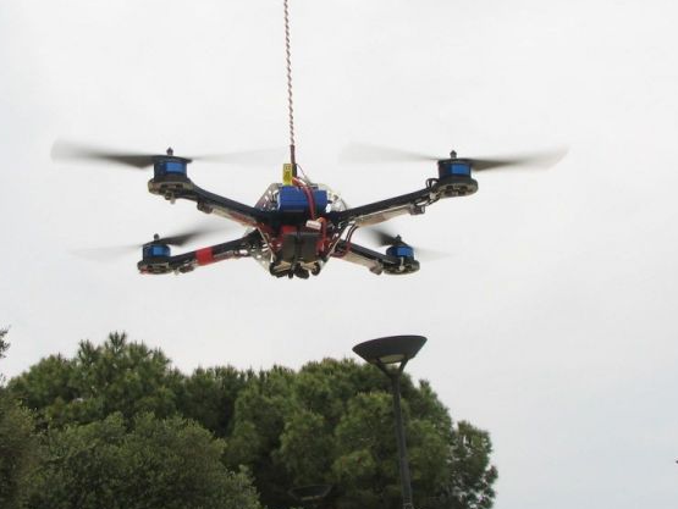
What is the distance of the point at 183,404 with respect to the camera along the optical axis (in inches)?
1701

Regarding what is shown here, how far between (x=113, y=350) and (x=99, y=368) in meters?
1.29

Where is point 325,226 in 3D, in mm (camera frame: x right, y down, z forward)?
(-223, -461, 19582)

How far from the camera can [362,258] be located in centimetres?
2166

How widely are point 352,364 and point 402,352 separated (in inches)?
1134

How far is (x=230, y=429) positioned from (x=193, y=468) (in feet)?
56.8

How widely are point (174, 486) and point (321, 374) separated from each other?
1980cm

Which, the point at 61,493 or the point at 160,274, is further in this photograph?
the point at 61,493

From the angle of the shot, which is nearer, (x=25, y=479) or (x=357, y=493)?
(x=25, y=479)

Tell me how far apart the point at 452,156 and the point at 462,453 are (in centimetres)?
2813

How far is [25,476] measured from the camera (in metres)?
18.8

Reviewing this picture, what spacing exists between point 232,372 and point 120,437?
1795 centimetres

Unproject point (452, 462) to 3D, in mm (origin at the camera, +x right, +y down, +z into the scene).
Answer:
(4282, 7856, 45926)

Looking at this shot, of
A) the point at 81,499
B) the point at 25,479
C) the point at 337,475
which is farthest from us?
the point at 337,475

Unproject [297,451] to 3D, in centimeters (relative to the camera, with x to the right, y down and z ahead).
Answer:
(-146, 684, 4185)

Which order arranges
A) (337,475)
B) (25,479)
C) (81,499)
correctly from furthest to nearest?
(337,475) > (81,499) > (25,479)

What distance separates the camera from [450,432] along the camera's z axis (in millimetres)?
45741

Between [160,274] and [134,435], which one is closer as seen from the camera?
[160,274]

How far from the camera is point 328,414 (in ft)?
145

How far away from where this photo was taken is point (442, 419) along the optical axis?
45702 mm

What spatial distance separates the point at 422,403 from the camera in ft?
150

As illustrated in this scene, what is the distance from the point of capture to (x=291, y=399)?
43.6m

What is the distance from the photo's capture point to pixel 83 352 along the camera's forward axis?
143ft
